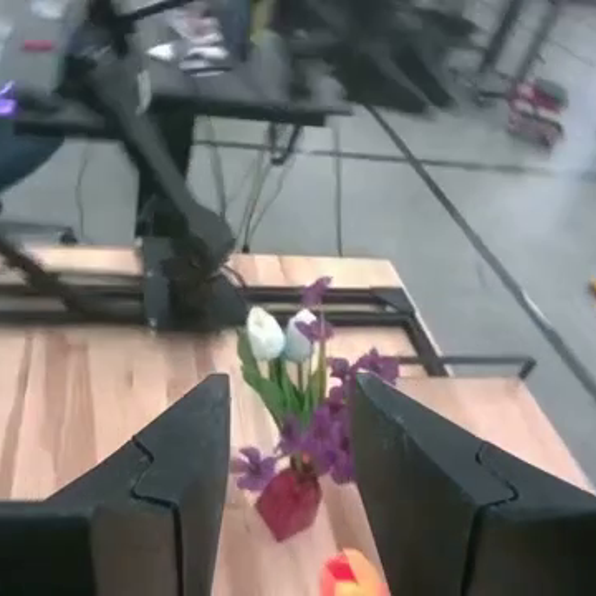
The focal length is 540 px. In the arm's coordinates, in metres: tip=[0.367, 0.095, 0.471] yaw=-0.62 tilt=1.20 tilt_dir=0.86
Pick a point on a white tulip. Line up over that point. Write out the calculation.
White tulip: pixel (264, 328)
Going straight down, the gripper lands: below the picture
Gap right in the picture ≈ 0.059 m
Gap up in the picture ≈ 0.242 m
Picture right, in the arm's axes = (cos(yaw), sin(yaw)) = (cos(-0.62), sin(-0.62)) = (0.814, -0.581)
Picture up, in the arm's axes = (-sin(yaw), cos(yaw)) = (0.581, 0.814)
Move = gap right * picture right + gap up * picture up = 0.059 * (0.814, -0.581) + 0.242 * (0.581, 0.814) = (0.189, 0.163) m
Goal = tip + move = (0.367, 0.095) + (0.189, 0.163) = (0.556, 0.258) m
Length of the move = sqrt(0.189^2 + 0.163^2) = 0.250 m
Lined up before the move (within 0.02 m)? 0.250 >= 0.02, so no
